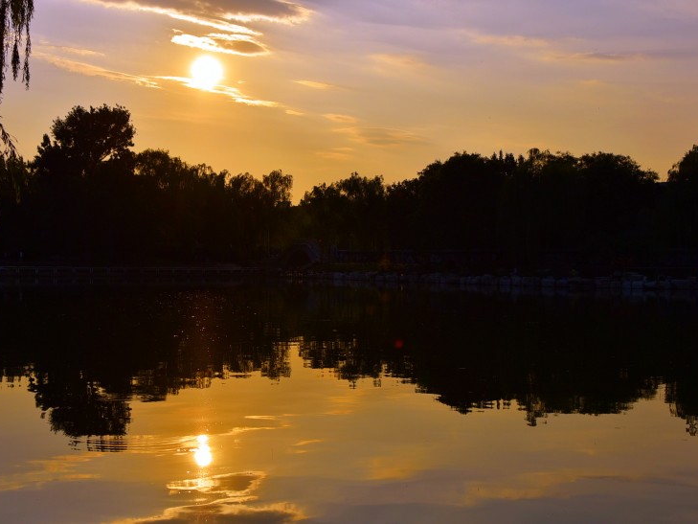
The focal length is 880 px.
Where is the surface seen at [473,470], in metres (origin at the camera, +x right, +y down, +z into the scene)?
(1.77, 2.98, 12.60)

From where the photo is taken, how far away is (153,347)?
2811 centimetres

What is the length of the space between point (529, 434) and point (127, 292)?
55643 mm

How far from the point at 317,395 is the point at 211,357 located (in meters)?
7.14

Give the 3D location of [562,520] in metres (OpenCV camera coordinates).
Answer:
(2.52, 3.05, 10.44)

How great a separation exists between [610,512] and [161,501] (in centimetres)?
551

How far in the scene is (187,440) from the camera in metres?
14.4

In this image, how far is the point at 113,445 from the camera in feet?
45.8

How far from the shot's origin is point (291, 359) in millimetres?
25686

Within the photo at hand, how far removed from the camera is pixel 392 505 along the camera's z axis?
11.0 meters

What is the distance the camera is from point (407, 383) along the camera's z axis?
20.7 meters

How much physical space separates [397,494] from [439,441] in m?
3.21

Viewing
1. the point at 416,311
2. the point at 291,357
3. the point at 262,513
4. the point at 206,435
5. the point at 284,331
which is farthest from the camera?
the point at 416,311

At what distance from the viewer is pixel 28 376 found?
2151 cm

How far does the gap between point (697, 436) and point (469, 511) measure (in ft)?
20.1

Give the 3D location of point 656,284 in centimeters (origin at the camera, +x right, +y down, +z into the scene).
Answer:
(2465, 184, 7089)

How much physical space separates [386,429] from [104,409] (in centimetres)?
561

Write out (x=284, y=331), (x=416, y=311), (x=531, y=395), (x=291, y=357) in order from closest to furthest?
(x=531, y=395) < (x=291, y=357) < (x=284, y=331) < (x=416, y=311)

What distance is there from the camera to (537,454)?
535 inches

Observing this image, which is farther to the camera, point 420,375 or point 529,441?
point 420,375

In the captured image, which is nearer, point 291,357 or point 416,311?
point 291,357

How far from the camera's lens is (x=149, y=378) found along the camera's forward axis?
69.3ft
